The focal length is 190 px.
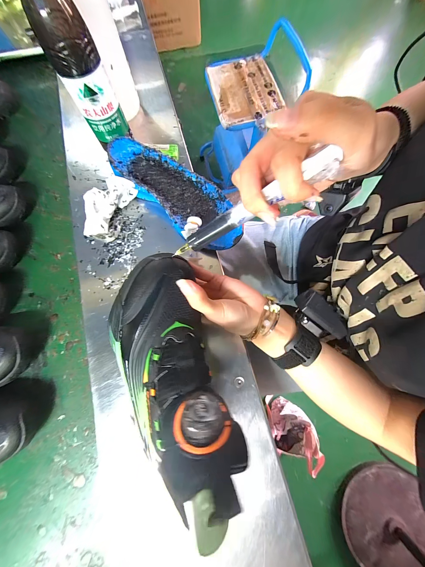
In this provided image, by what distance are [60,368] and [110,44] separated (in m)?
0.52

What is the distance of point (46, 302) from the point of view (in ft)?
1.13

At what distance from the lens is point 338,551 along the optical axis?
74.8 cm

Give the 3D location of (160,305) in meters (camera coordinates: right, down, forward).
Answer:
(-0.052, 0.022, 0.193)

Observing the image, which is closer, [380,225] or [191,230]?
[380,225]

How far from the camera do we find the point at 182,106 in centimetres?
141.6

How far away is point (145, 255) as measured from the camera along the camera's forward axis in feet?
1.10

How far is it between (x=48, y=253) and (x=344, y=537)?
140.5 centimetres

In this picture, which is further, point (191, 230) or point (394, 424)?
point (191, 230)

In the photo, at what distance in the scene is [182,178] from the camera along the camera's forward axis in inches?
13.51

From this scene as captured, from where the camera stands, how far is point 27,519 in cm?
27.0

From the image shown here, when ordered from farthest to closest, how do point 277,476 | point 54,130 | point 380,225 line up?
point 54,130 > point 277,476 > point 380,225

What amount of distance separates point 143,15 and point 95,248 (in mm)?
646

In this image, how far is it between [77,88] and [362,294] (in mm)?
454

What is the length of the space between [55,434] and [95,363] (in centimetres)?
12.5

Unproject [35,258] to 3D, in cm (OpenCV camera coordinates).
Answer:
(-33.6, -4.8, 36.8)

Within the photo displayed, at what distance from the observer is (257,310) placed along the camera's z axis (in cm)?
23.4

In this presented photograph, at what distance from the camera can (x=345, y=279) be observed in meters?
0.24

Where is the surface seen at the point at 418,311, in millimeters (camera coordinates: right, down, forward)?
(170, 23, 160)

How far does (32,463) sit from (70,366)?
0.14 meters

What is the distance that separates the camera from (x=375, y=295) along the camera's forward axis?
205 millimetres

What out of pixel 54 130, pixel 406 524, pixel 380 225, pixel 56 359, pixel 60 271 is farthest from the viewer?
pixel 406 524
